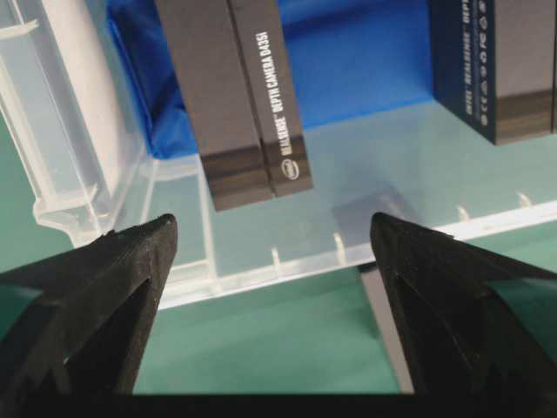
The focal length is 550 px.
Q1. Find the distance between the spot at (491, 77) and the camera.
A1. From where the picture was taken, the spot at (491, 77) is about 29.4 centimetres away.

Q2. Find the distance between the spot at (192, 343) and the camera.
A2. From where the picture was taken, the spot at (192, 343) is about 46.4 centimetres away.

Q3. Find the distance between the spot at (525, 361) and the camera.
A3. From where the picture was taken, the spot at (525, 361) is about 8.9 centimetres away.

